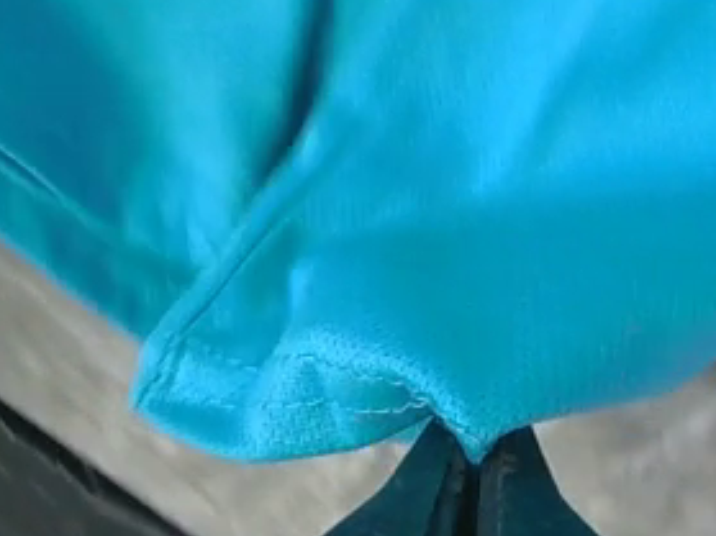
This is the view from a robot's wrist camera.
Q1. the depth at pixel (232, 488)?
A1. Roughly 25.1 cm.

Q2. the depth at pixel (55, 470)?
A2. Roughly 27.8 cm.

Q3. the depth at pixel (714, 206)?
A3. Roughly 15.8 cm.

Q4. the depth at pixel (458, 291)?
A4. Roughly 15.3 cm.

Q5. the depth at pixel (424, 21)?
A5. Roughly 18.2 cm.

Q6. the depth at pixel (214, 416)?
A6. Roughly 20.4 cm.

